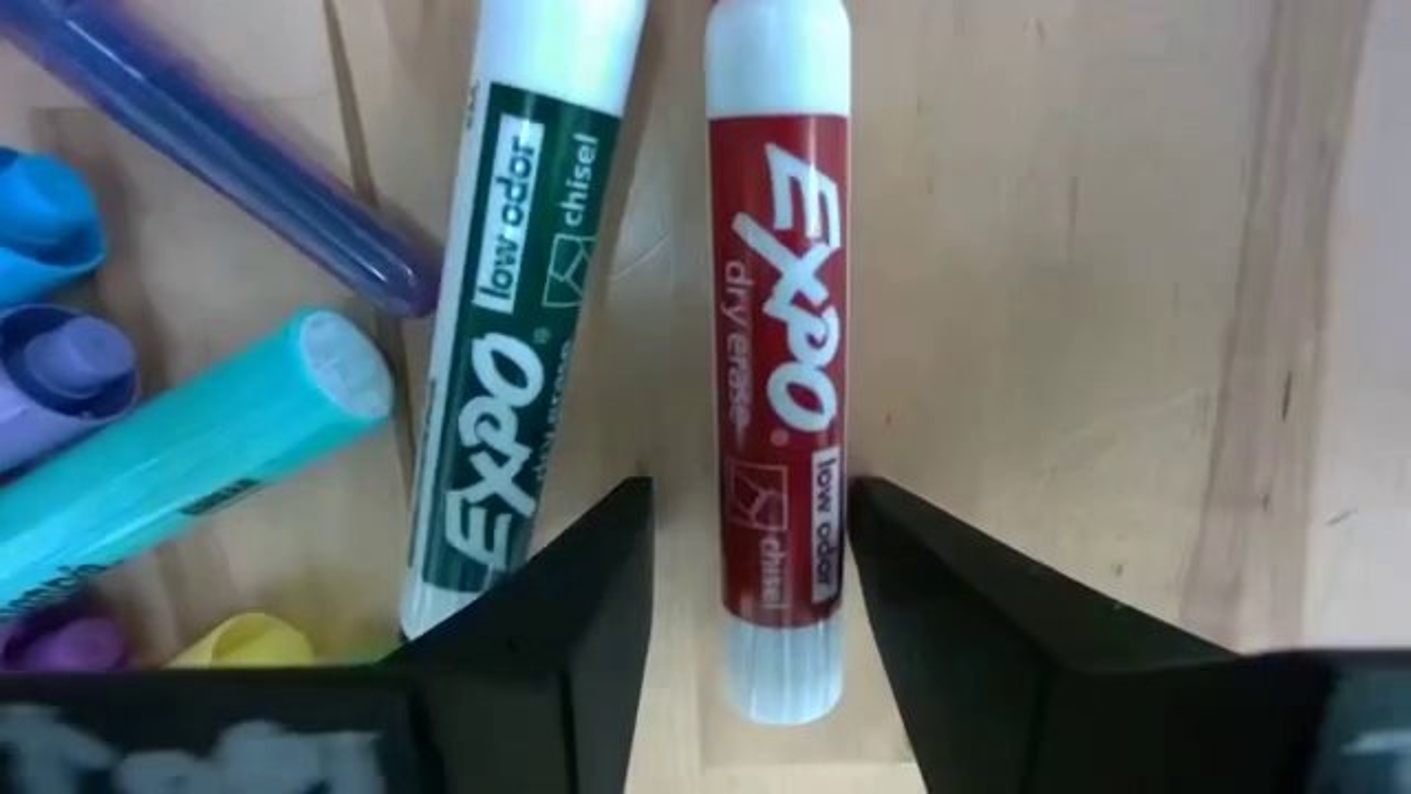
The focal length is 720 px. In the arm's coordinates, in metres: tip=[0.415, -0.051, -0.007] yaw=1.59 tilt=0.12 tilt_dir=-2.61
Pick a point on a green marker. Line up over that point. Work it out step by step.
Green marker: at (519, 376)
Going straight down, the gripper lands at: (771, 515)
Offset right in the image ≈ -0.033 m
Offset up in the image ≈ 0.025 m
Image right, in the arm's axes = (cos(yaw), sin(yaw)) = (cos(1.59), sin(1.59)) = (-0.019, 1.000)
Image up, in the arm's axes = (-sin(yaw), cos(yaw)) = (-1.000, -0.019)
Move = offset right × image right + offset up × image up = -0.033 × (-0.019, 1.000) + 0.025 × (-1.000, -0.019) = (-0.024, -0.033) m
Target = tip + move = (0.415, -0.051) + (-0.024, -0.033) = (0.391, -0.084) m
Length of the move = √((-0.024)² + (-0.033)²) = 0.041 m
Lined up before moving (within 0.02 m)? 0.041 ≥ 0.02, so no
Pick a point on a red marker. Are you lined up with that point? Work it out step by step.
Red marker: at (777, 376)
Going straight down, the gripper lands at: (771, 515)
Offset right in the image ≈ -0.001 m
Offset up in the image ≈ 0.026 m
Image right, in the arm's axes = (cos(yaw), sin(yaw)) = (cos(1.59), sin(1.59)) = (-0.019, 1.000)
Image up, in the arm's axes = (-sin(yaw), cos(yaw)) = (-1.000, -0.019)
Move = offset right × image right + offset up × image up = -0.001 × (-0.019, 1.000) + 0.026 × (-1.000, -0.019) = (-0.026, -0.001) m
Target = tip + move = (0.415, -0.051) + (-0.026, -0.001) = (0.389, -0.052) m
Length of the move = √((-0.026)² + (-0.001)²) = 0.026 m
Lined up (within 0.02 m)? 0.026 ≥ 0.02, so no
